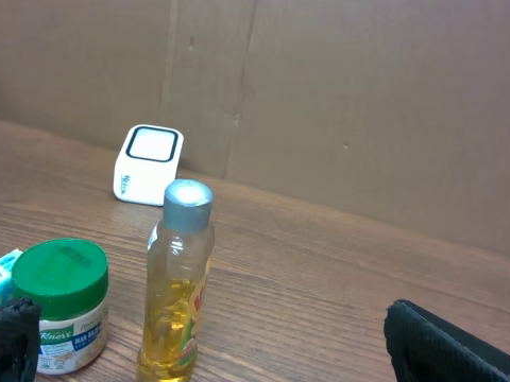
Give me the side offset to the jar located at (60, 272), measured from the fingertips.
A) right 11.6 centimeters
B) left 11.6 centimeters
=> B) left 11.6 centimeters
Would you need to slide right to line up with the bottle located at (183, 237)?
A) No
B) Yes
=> A) No
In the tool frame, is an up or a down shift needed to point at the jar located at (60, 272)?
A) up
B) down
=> B) down
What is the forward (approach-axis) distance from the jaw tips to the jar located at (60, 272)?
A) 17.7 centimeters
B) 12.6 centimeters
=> B) 12.6 centimeters
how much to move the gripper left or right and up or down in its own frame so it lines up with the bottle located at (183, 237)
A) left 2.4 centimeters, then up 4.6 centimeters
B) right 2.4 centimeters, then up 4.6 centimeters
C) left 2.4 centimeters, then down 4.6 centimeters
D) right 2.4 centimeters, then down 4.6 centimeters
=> C) left 2.4 centimeters, then down 4.6 centimeters
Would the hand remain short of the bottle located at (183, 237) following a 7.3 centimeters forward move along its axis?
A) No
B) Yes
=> B) Yes
